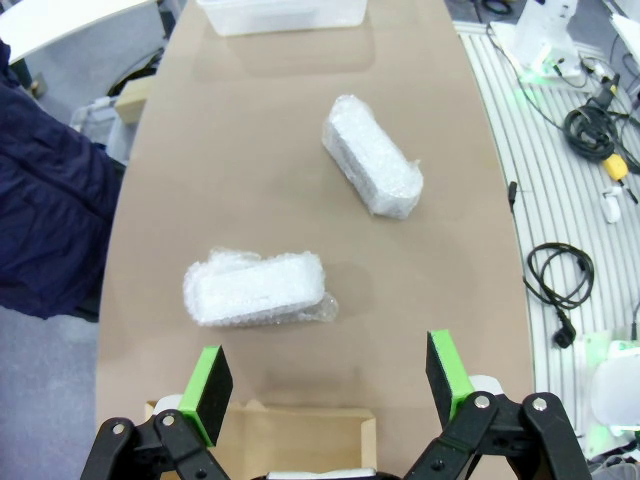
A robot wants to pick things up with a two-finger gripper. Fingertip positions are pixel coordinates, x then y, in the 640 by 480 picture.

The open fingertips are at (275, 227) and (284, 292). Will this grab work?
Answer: No

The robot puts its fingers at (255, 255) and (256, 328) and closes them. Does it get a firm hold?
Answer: Yes

